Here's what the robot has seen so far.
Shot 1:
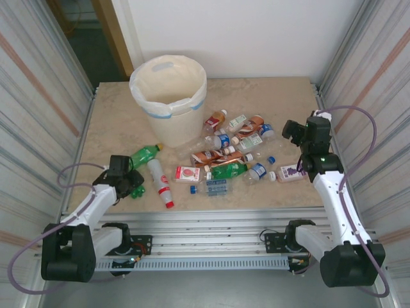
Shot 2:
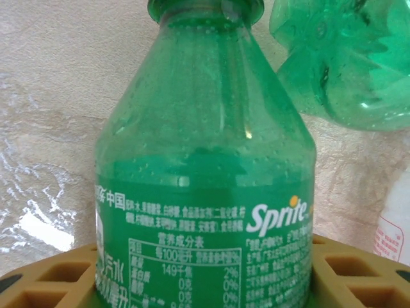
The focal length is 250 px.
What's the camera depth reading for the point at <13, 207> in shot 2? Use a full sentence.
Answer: The distance from the camera to the point at <13, 207> in shot 2 is 9.3 cm.
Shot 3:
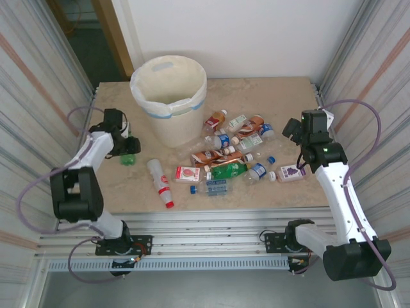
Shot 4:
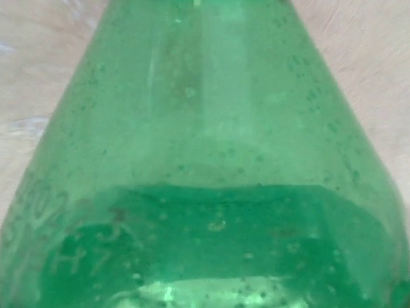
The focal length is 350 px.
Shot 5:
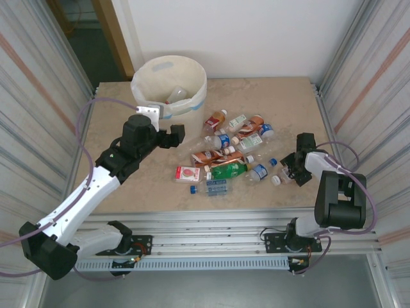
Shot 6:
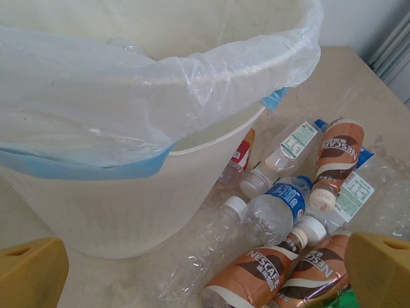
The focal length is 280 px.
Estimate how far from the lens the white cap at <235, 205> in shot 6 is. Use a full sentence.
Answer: The estimated depth of the white cap at <235, 205> in shot 6 from the camera is 37.0 cm.
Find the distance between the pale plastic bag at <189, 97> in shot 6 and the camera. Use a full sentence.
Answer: Looking through the camera, the pale plastic bag at <189, 97> in shot 6 is about 10.8 cm away.
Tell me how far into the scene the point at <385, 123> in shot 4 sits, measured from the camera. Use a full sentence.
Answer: The camera sees the point at <385, 123> in shot 4 at a depth of 16.0 cm.
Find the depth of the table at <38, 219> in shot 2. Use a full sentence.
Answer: The table at <38, 219> in shot 2 lies at roughly 9.5 cm from the camera.
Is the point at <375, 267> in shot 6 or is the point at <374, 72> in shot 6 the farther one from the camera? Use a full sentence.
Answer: Of the point at <375, 267> in shot 6 and the point at <374, 72> in shot 6, the more distant from the viewpoint is the point at <374, 72> in shot 6.
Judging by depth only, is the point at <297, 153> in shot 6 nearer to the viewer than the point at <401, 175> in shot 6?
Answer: yep
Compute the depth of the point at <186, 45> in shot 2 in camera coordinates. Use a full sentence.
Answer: From the lens, the point at <186, 45> in shot 2 is about 6.4 cm away.
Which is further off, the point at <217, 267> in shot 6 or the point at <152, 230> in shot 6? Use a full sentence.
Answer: Seen from the camera, of the point at <217, 267> in shot 6 and the point at <152, 230> in shot 6 the further one is the point at <217, 267> in shot 6.
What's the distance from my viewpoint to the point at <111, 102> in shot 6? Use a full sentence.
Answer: Measured from the camera, the point at <111, 102> in shot 6 is 10.0 cm away.
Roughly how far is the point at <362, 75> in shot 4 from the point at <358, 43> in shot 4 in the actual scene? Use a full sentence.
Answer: The actual distance between the point at <362, 75> in shot 4 and the point at <358, 43> in shot 4 is close to 1.4 cm.
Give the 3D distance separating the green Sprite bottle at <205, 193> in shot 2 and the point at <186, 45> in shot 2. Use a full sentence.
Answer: distance from the green Sprite bottle at <205, 193> in shot 2 to the point at <186, 45> in shot 2 is roughly 3.9 cm
